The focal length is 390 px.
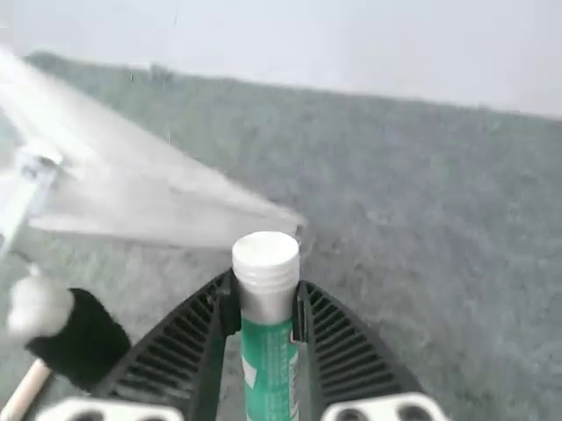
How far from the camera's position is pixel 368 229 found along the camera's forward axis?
0.30 meters

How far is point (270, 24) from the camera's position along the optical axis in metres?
0.41

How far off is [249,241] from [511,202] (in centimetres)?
25.7

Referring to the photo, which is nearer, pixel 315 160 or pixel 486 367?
pixel 486 367

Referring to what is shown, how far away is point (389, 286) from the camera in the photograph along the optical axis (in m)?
0.27

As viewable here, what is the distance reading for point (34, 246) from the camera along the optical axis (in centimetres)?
33.6

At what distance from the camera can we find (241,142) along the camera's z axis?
388 millimetres

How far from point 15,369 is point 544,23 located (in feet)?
1.59

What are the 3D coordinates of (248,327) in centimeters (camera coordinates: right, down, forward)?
(-1.3, 3.8, 12.9)

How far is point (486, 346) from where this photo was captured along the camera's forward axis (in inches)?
9.47

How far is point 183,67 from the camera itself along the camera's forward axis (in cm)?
48.2

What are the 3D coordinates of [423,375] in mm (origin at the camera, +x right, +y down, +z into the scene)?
(79, 97, 234)

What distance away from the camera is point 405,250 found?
288 millimetres

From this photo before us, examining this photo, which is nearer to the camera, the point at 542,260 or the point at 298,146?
the point at 542,260

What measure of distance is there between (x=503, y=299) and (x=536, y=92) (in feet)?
0.72

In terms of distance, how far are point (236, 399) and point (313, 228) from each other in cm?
13.3

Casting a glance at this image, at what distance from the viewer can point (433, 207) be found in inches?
12.21

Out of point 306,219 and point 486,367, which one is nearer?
point 486,367

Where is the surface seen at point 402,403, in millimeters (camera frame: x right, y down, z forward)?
(22, 37, 77)

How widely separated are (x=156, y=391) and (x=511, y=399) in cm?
21.7

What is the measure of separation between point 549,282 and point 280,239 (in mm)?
222
